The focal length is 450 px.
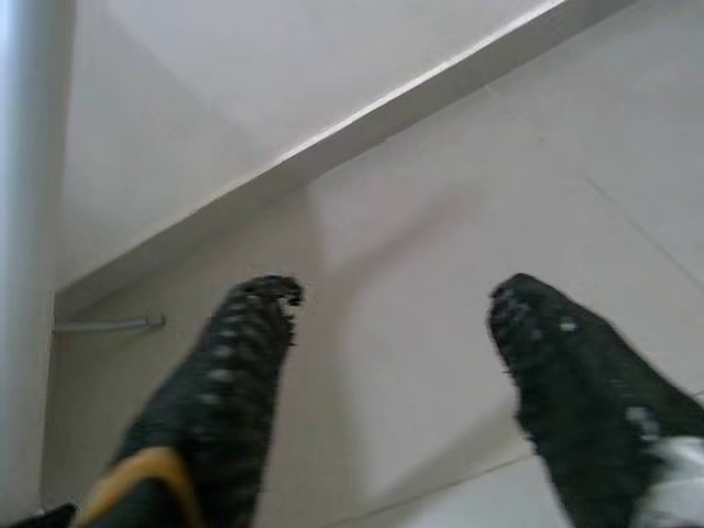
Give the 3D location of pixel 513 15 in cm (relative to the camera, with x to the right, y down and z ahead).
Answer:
(30.7, -46.9, 83.5)

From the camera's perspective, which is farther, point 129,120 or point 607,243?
point 129,120

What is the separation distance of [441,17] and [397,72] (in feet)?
0.40

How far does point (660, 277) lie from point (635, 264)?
32 millimetres

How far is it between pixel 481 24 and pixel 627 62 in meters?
0.27

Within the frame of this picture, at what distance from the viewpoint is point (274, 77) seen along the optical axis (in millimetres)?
833

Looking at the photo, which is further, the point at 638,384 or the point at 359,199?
the point at 359,199

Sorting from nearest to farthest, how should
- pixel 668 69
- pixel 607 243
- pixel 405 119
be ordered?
1. pixel 607 243
2. pixel 668 69
3. pixel 405 119

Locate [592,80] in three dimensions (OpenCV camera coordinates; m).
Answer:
(0.426, -0.322, 0.778)

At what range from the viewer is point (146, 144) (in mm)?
870

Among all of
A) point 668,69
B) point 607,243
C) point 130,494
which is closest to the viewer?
point 130,494

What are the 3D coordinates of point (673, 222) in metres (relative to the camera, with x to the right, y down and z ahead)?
(0.399, -0.050, 0.546)

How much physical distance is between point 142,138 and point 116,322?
0.37 meters

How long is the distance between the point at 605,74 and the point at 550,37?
0.498ft

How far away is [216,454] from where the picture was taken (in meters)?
0.06

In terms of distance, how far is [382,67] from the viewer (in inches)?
33.65

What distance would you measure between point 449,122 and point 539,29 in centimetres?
24.6

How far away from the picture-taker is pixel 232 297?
0.274 ft

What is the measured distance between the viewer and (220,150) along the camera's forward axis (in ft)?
2.98

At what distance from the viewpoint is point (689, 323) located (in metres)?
0.47

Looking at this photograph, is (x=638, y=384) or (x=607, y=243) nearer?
(x=638, y=384)

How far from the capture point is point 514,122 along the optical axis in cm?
79.1

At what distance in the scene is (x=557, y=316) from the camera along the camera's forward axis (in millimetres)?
77
